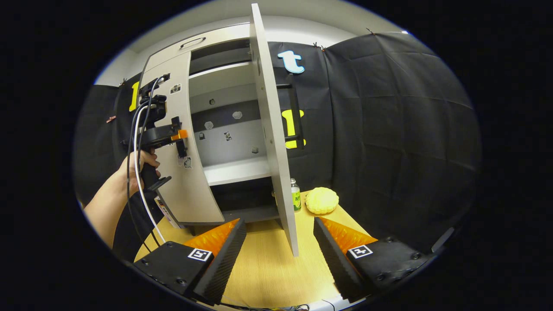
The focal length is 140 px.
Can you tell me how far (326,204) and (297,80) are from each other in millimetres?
859

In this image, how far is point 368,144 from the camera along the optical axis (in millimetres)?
775

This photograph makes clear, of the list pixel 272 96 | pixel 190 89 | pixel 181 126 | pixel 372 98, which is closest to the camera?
pixel 272 96

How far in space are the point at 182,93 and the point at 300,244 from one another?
0.753m

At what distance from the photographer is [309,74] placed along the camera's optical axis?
788mm

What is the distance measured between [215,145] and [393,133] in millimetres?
1017

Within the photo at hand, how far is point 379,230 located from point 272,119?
1194 mm

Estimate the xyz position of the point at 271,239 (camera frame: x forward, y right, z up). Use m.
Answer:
(0.489, -0.023, -0.386)

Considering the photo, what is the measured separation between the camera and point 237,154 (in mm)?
707

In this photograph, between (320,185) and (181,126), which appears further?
(320,185)

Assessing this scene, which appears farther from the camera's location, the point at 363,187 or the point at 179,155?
the point at 363,187

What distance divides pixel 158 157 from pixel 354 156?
1122 millimetres

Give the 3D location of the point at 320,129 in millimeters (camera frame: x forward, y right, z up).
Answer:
(901, 299, 228)

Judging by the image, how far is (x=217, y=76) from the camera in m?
0.415

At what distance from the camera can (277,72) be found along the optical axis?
73.6cm

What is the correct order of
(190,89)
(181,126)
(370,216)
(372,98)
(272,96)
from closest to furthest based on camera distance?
(272,96), (181,126), (190,89), (372,98), (370,216)

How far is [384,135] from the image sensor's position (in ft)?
2.143

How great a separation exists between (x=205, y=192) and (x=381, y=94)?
108.0 cm

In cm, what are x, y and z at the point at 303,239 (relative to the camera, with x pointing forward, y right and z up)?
(47.2, 10.9, -37.3)

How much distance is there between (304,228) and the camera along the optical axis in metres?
0.538

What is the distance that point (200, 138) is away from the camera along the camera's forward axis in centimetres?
64.4

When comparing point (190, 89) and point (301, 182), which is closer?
point (190, 89)

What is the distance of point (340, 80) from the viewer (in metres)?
0.788
